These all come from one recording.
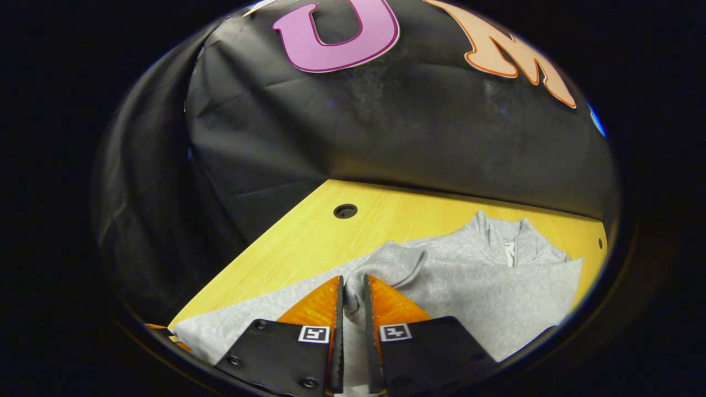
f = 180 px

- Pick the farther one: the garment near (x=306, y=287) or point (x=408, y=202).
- point (x=408, y=202)
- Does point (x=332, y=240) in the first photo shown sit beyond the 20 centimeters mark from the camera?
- yes
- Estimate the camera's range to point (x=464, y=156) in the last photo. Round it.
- 29 centimeters
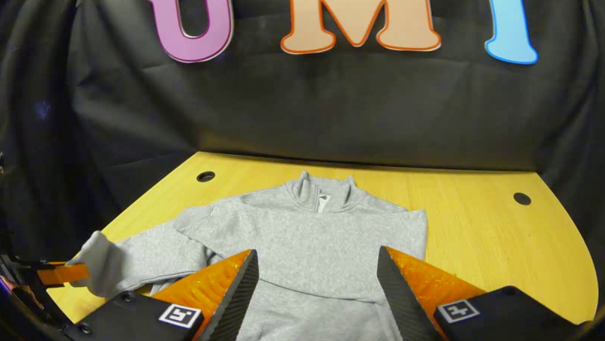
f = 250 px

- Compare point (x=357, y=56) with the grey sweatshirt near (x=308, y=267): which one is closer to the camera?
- the grey sweatshirt near (x=308, y=267)
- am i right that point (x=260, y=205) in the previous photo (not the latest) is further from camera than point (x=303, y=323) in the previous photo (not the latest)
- yes
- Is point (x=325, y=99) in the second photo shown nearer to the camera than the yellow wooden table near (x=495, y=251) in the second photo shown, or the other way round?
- the yellow wooden table near (x=495, y=251) in the second photo shown
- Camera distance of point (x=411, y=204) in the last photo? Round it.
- 46 centimeters
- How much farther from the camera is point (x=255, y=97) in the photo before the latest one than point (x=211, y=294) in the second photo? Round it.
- 23 centimeters
